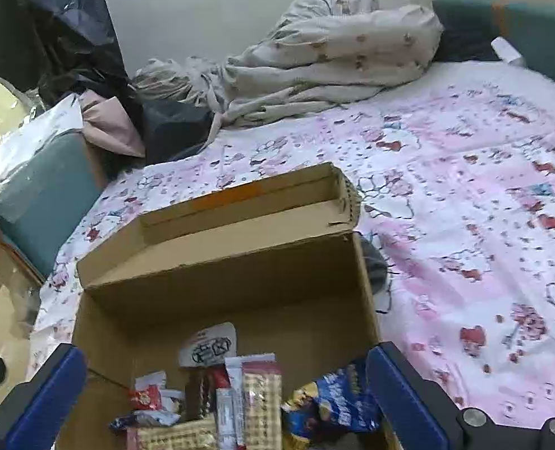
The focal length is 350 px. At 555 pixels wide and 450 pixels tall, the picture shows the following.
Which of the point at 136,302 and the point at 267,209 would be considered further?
the point at 267,209

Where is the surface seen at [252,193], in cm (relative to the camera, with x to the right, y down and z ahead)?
(-3.4, -4.2, 46.5)

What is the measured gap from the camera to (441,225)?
16.75 inches

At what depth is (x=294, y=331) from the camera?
0.346 metres

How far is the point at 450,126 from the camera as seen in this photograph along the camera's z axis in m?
0.635

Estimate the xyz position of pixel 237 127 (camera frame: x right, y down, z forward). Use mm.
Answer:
(-117, -302, 1035)

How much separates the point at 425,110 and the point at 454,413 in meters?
0.799

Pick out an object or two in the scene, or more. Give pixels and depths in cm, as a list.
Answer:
- upright wafer bar [262, 412]: 25.1 cm
- blue bag [337, 402]: 25.3 cm

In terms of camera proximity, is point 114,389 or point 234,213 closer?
point 114,389

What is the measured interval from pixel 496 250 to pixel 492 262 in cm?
2.2

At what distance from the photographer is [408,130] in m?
0.663

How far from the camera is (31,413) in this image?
0.203 ft

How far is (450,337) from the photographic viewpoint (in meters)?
0.300

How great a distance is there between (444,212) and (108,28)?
1.177m

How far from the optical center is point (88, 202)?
83.1 cm

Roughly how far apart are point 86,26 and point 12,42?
1.218 ft

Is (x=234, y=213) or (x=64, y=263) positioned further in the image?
(x=64, y=263)

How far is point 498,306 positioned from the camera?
303 millimetres
